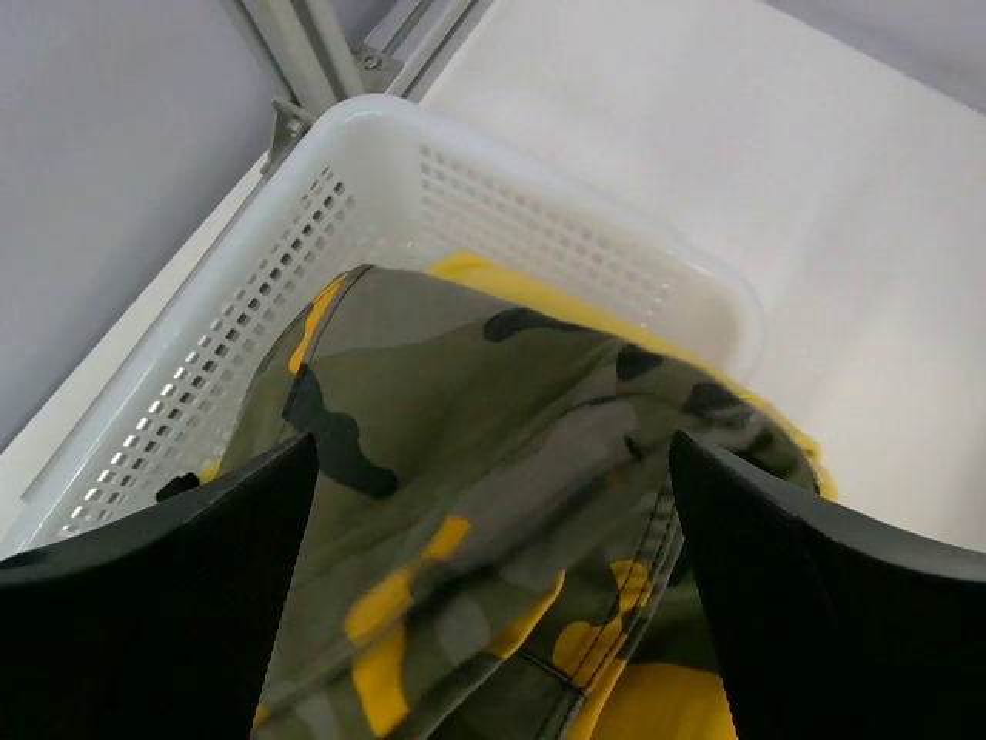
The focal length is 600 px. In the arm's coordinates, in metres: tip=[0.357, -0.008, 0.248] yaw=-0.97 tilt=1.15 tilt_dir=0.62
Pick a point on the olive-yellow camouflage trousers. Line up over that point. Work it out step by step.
Olive-yellow camouflage trousers: pixel (493, 447)
Where the gripper would land: (512, 502)
Error right in the image ≈ -0.005 m
Error up in the image ≈ 0.016 m
Image right, in the arm's axes = (cos(yaw), sin(yaw)) = (cos(-0.97), sin(-0.97)) = (0.565, -0.825)
Image up, in the arm's axes = (-sin(yaw), cos(yaw)) = (0.825, 0.565)
Move = error right · image right + error up · image up = -0.005 · (0.565, -0.825) + 0.016 · (0.825, 0.565) = (0.010, 0.013) m
Goal = tip + move = (0.357, -0.008) + (0.010, 0.013) = (0.367, 0.005) m
Length of the move = √(0.010² + 0.013²) = 0.016 m
Lined up before moving (within 0.02 m)? 0.016 < 0.02, so yes
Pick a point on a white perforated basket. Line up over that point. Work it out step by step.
White perforated basket: pixel (509, 168)
Where the gripper would land: (512, 502)
Error right in the image ≈ 0.002 m
Error up in the image ≈ 0.169 m
Image right, in the arm's axes = (cos(yaw), sin(yaw)) = (cos(-0.97), sin(-0.97)) = (0.565, -0.825)
Image up, in the arm's axes = (-sin(yaw), cos(yaw)) = (0.825, 0.565)
Move = error right · image right + error up · image up = 0.002 · (0.565, -0.825) + 0.169 · (0.825, 0.565) = (0.141, 0.094) m
Goal = tip + move = (0.357, -0.008) + (0.141, 0.094) = (0.498, 0.086) m
Length of the move = √(0.141² + 0.094²) = 0.169 m
Lined up before moving (within 0.02 m)? 0.169 ≥ 0.02, so no
